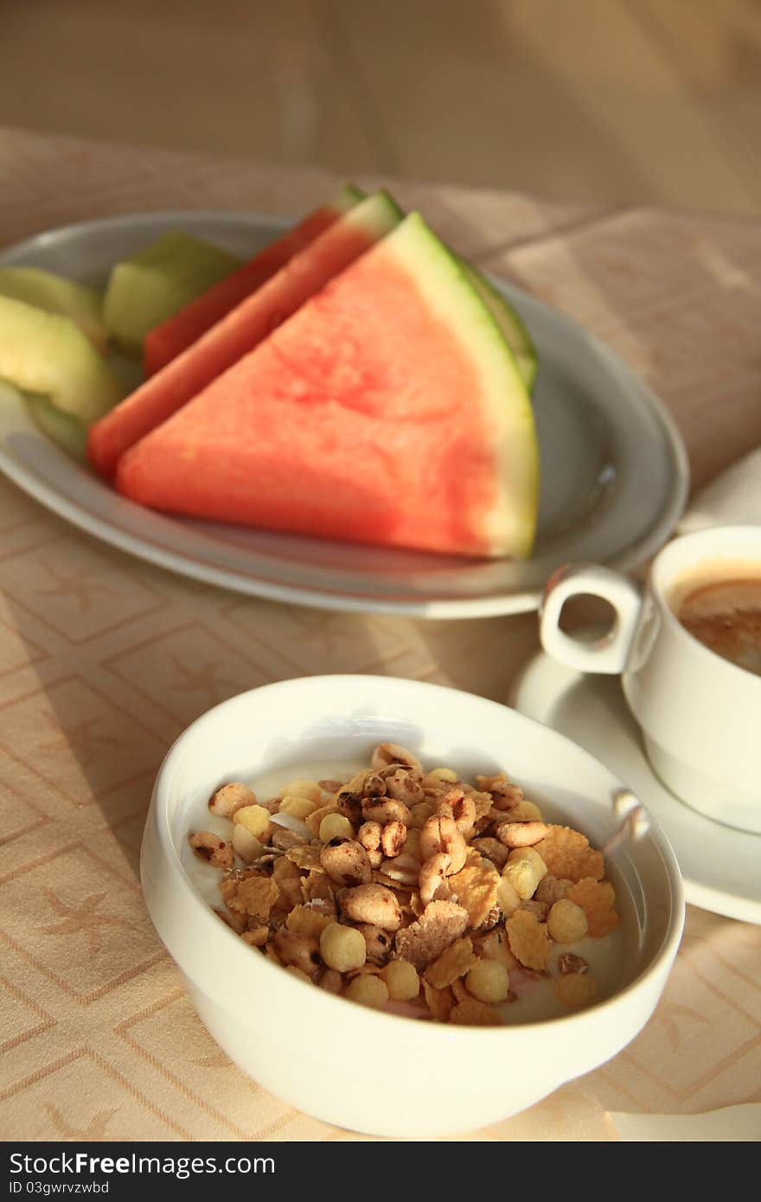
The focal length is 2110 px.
[request] what depth is the watermelon rind at (492, 374) at
(Unit: inches) Just the number.
[reply] 28.9
[request] what depth is the cereal in bowl at (416, 891) at
(Unit: inches) Just the number.
[reply] 20.2
[request] what depth is the white bowl at (342, 1032) at
(Unit: inches) Just the number.
[reply] 17.9
[request] what depth is the spot at pixel (421, 330) at
(Unit: inches) Just the number.
[reply] 29.0
